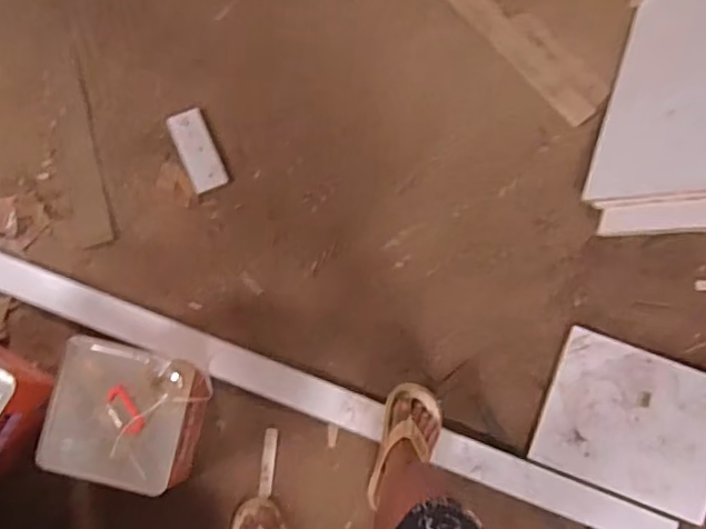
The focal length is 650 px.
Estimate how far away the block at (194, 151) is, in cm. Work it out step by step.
Edge pixels: (181, 112), (214, 189)
True span ≈ 18.7 cm
Apparent span = √((214 - 181)² + (189 - 112)²) = 84 px
Depth = focal length × true span / apparent span = 650 × 18.7 / 84 = 144.7 cm
